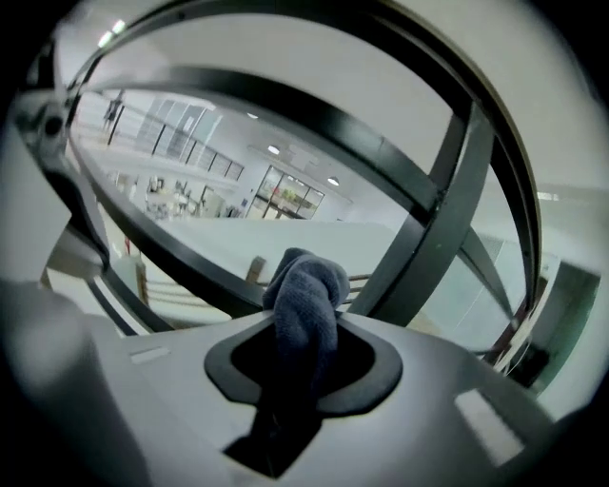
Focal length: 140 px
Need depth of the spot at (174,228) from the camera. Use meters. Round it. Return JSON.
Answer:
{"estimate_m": 1.62}
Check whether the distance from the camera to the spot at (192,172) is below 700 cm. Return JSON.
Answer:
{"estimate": true}
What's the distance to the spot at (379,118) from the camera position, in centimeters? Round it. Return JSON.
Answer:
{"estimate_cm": 260}
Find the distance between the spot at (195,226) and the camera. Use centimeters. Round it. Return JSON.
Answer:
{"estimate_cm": 161}
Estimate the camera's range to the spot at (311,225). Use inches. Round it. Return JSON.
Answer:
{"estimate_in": 64}
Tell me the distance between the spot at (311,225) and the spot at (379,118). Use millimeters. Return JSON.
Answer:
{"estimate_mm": 3366}
